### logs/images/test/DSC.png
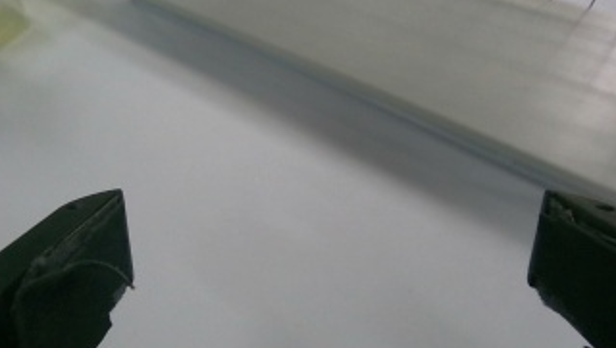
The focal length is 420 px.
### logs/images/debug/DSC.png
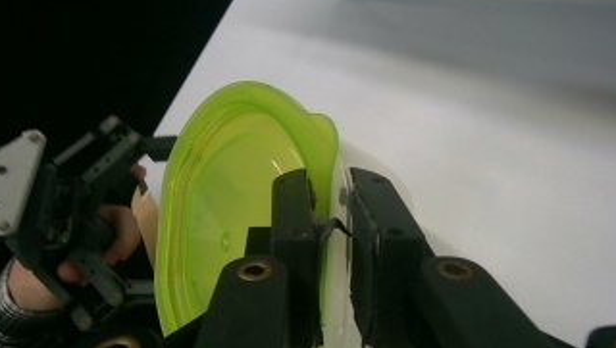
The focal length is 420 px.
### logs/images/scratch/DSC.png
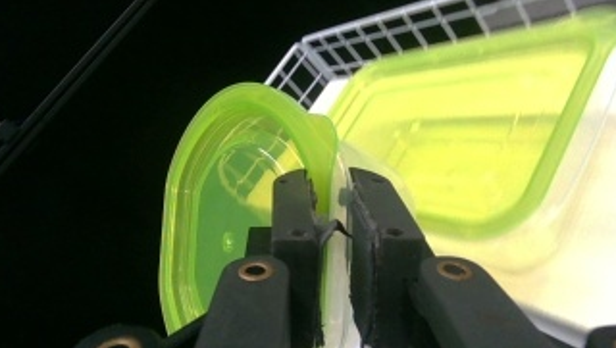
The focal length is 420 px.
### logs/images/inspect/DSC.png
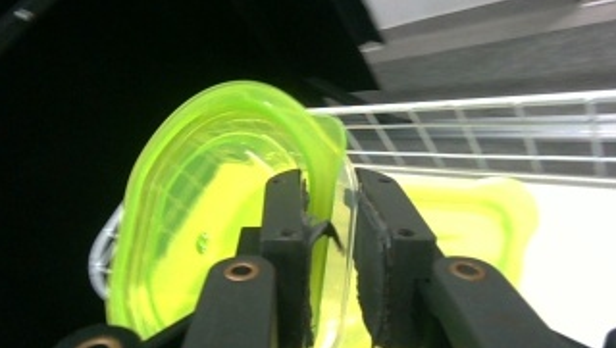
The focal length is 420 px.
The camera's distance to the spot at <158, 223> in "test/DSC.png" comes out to 22 centimeters.
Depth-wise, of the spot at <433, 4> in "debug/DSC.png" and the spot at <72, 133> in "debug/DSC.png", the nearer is the spot at <433, 4> in "debug/DSC.png".
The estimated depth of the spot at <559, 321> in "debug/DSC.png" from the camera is 15 centimeters.
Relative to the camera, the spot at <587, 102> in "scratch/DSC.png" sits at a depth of 15 centimeters.
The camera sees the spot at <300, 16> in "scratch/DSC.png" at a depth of 134 centimeters.
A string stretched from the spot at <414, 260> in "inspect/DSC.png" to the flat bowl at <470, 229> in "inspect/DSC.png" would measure 10 centimeters.
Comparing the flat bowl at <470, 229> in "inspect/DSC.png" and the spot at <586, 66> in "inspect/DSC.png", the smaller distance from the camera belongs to the flat bowl at <470, 229> in "inspect/DSC.png".
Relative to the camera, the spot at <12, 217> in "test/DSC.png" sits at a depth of 23 centimeters.
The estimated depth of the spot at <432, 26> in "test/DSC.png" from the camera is 29 centimeters.
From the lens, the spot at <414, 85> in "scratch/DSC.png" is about 25 centimeters away.
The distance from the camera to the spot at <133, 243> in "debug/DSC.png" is 32 centimeters.
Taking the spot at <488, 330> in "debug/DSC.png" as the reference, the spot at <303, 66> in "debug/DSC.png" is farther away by 26 centimeters.
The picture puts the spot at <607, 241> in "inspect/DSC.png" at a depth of 18 centimeters.
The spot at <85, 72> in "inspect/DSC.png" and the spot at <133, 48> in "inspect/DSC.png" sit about 15 centimeters from each other.
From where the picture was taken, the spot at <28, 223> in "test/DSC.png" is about 23 centimeters away.
